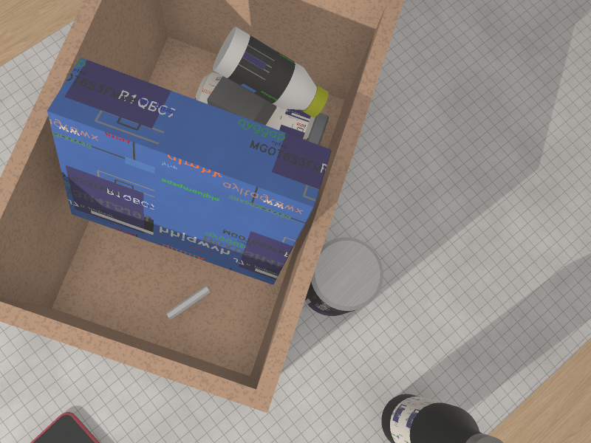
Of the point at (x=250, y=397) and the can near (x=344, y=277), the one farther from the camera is the can near (x=344, y=277).
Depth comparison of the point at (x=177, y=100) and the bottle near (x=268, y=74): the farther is the bottle near (x=268, y=74).
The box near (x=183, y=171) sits 17.9 inches from the camera.
